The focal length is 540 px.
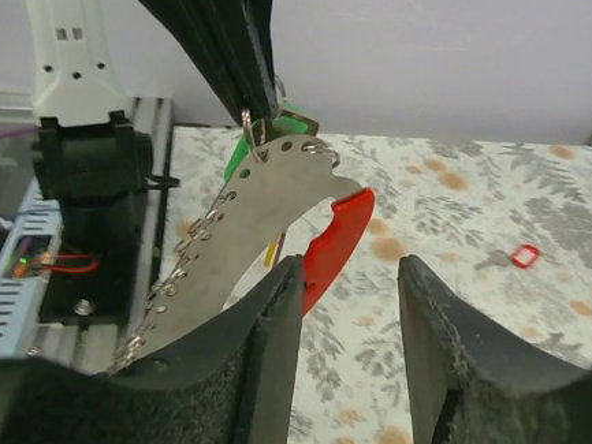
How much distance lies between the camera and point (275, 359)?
0.327 feet

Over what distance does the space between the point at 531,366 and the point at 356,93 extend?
75.7 centimetres

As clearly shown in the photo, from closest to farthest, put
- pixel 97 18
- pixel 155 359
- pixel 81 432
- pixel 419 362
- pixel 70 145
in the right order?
pixel 81 432, pixel 155 359, pixel 419 362, pixel 97 18, pixel 70 145

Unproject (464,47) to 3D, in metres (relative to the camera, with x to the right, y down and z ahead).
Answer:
(0.250, -0.261, 0.764)

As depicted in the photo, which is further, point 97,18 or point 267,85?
point 97,18

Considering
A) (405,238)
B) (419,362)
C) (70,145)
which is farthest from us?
(405,238)

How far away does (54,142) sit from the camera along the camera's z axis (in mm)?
419

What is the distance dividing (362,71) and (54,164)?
0.483m

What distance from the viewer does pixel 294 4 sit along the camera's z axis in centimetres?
70.7

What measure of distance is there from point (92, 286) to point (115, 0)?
0.384 meters

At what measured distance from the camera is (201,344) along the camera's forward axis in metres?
0.089

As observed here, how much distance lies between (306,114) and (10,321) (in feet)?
1.626

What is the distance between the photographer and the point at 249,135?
17.1 centimetres

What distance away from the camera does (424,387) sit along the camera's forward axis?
0.099m

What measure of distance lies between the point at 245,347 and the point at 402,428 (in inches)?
14.43

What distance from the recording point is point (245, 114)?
16.8 cm

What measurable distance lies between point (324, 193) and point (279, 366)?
0.270ft

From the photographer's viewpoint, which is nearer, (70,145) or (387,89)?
(70,145)

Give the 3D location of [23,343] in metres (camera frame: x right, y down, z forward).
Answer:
(-0.211, 0.095, 0.444)

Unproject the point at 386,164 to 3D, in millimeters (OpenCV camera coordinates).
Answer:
(122, -77, 709)

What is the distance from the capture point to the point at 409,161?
0.720m

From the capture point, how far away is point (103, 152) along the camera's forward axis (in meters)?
0.433

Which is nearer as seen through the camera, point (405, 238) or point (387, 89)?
point (405, 238)
